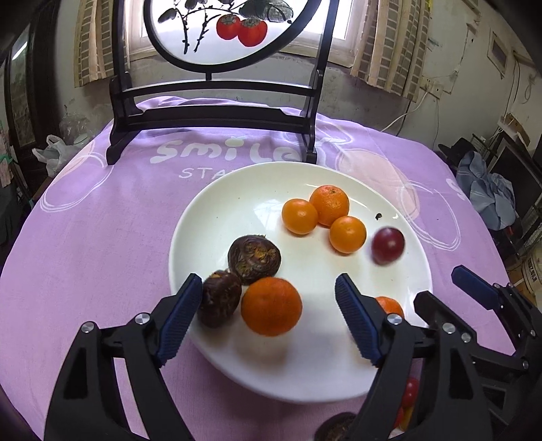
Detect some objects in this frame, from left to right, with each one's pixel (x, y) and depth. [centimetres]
1. black wooden display stand: [129, 120]; 29.1 cm
2. brown water chestnut: [222, 290]; 12.3 cm
3. brown water chestnut: [252, 258]; 15.9 cm
4. white plate: [319, 360]; 13.5 cm
5. dark red grape: [388, 244]; 18.0 cm

